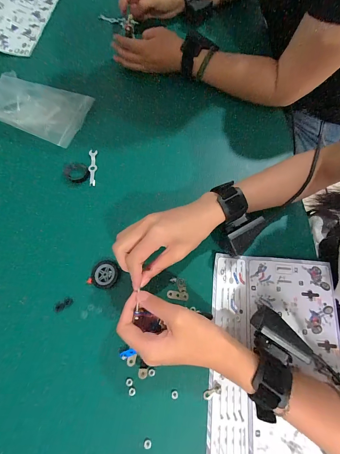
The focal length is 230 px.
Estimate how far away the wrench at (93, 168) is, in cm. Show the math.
Opposite edges: (93, 150), (91, 186)
Physical size parallel to the image plane: about 6.0 cm
Apparent size = sqrt((93 - 91)^2 + (186 - 150)^2) = 36 px
Depth = focal length * physical size / apparent size = 230 * 6.0 / 36 = 38.3 cm
